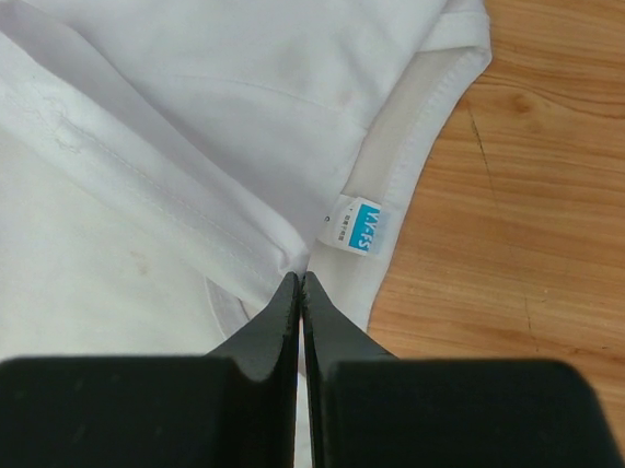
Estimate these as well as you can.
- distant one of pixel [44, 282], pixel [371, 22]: Pixel [44, 282].
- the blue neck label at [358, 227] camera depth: 7.6 in.
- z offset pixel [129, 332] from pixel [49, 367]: 6.7 in.
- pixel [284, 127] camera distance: 7.1 in.
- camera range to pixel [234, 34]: 6.9 in.
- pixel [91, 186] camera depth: 6.2 in.
